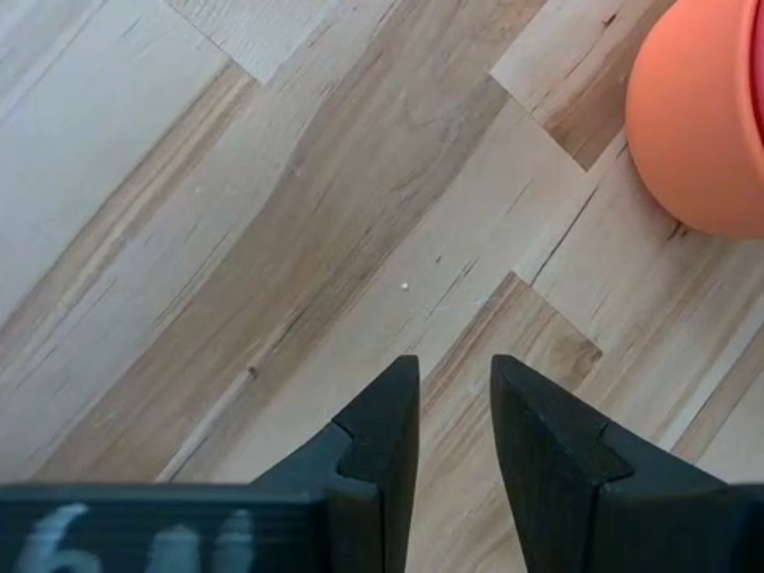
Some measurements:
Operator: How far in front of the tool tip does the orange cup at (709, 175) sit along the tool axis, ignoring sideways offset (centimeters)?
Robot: 4.0 cm along the approach axis.
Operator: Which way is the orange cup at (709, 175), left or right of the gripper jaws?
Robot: Right, as far as I can tell.
